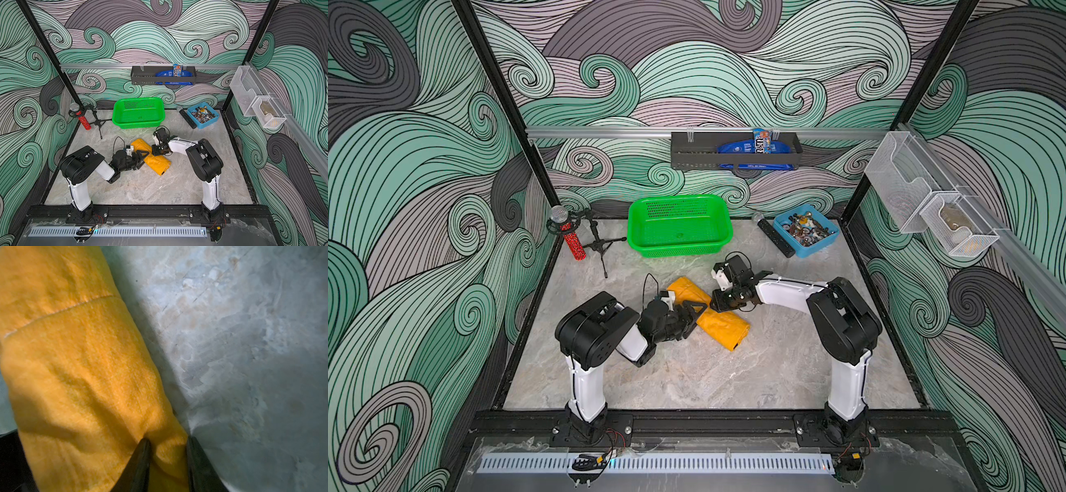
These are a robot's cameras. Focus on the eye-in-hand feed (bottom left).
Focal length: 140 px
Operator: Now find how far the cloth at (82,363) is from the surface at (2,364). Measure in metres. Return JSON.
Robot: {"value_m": 0.051}
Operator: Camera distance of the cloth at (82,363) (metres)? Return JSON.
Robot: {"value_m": 0.085}
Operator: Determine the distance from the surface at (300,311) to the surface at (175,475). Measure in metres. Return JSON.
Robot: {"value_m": 0.113}
